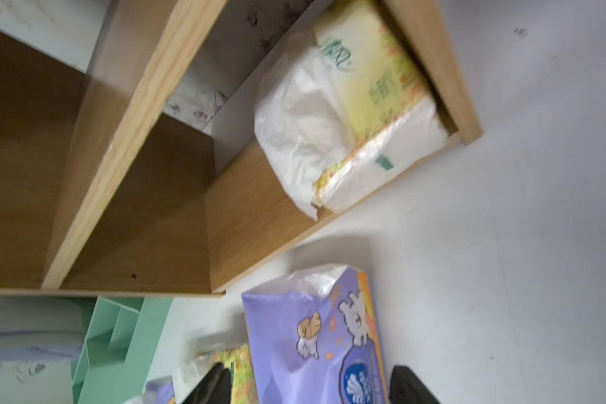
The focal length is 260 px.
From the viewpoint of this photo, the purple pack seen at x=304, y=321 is 0.178 metres away.
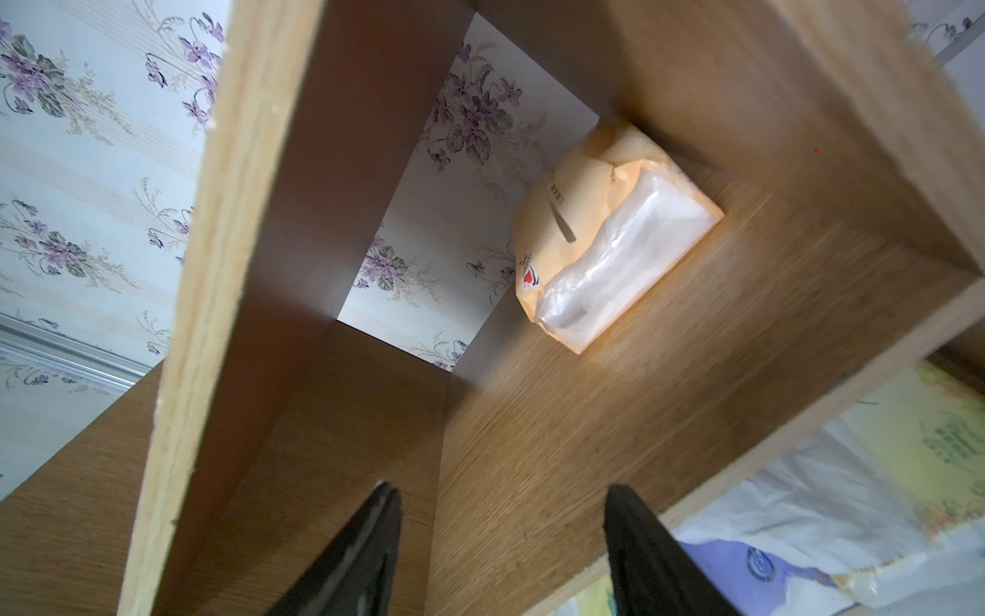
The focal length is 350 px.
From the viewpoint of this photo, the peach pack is 0.160 metres away.
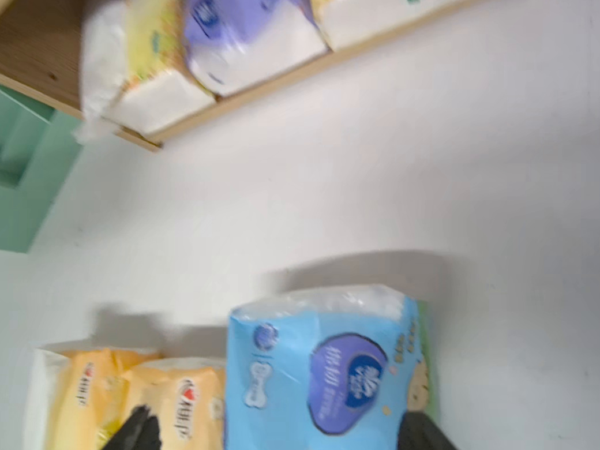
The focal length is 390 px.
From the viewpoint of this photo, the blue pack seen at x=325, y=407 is 0.184 metres away.
